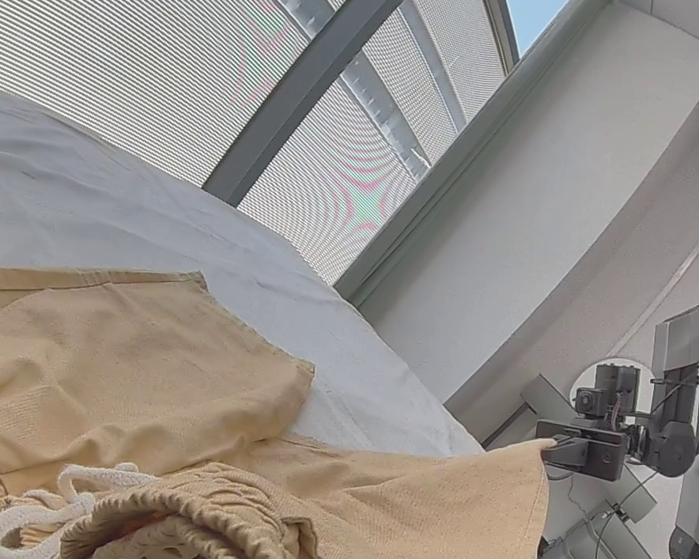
As seen in the photo, which lies farther from the camera: point <353, 105> or point <524, 293>? Tell me briefly.
=> My answer is point <524, 293>.
Give the depth of point <91, 134> relative to the camera. Tell me briefly.
=> I'd say 98 cm.
Of point <243, 77> and point <491, 129>, which lies nearer to the camera? Tell me briefly.
=> Point <243, 77> is closest.
Tell me the distance from the viewpoint to point <360, 232>. Tell me briefly.
=> It's 228 cm away.
Judging from the image, how far is point <91, 134> from point <353, 105>? Tell me briefly.
=> approx 109 cm
